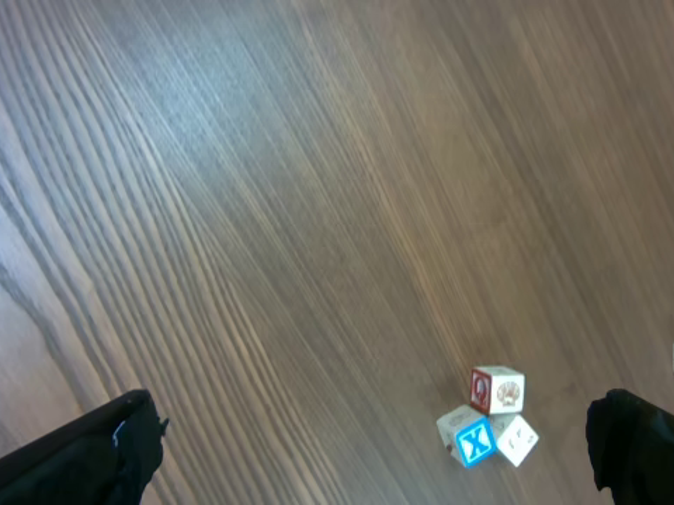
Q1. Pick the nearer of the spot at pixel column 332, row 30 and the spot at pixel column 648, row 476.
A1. The spot at pixel column 648, row 476

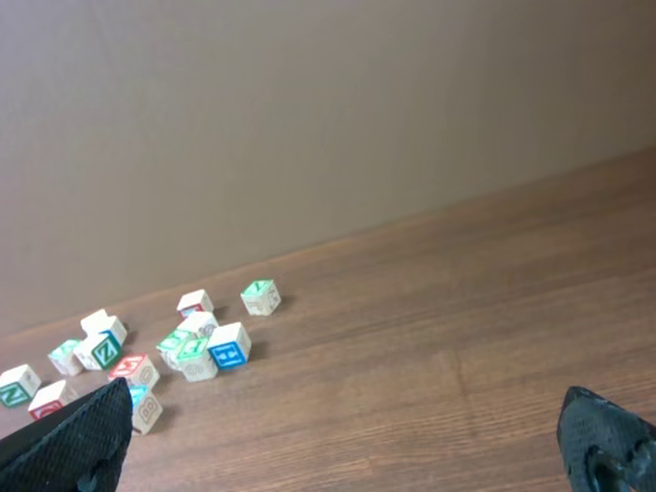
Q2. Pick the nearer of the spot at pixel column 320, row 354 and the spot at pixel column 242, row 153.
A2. The spot at pixel column 320, row 354

